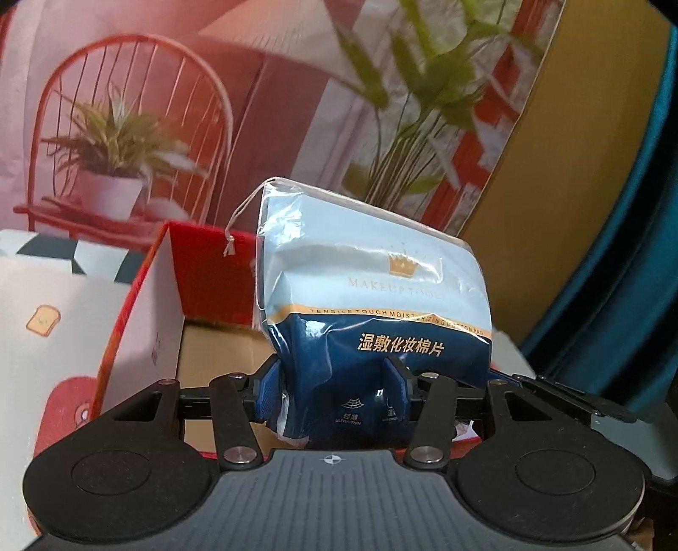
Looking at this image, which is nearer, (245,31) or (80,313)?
(80,313)

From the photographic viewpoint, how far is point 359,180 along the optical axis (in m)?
0.579

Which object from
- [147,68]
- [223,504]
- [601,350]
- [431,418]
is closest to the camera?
[223,504]

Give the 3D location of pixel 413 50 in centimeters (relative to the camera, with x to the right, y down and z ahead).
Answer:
(14.4, -41.3, 43.7)

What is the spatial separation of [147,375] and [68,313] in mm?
206

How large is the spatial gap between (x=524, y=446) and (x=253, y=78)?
55.6cm

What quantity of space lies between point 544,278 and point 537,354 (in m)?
0.195

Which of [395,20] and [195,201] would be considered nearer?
[395,20]

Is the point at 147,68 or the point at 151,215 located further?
the point at 151,215

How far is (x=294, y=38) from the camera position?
0.397 meters

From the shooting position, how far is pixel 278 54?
0.411m

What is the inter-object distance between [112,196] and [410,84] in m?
0.593

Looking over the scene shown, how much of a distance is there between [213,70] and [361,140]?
0.293 m

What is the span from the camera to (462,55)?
1.467ft

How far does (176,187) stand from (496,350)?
700 mm

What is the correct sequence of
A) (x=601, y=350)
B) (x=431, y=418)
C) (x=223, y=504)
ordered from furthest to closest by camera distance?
(x=601, y=350) → (x=431, y=418) → (x=223, y=504)

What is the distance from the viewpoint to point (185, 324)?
13.61 inches

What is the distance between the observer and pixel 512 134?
55.4 centimetres

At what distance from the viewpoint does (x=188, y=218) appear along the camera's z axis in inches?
21.85

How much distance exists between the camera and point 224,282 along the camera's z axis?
33.3 cm

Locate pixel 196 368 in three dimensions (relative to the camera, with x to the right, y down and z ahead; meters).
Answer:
(-0.144, 0.090, 0.303)

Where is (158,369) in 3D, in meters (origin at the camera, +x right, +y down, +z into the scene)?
(-0.145, 0.072, 0.228)

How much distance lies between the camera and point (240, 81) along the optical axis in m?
0.426
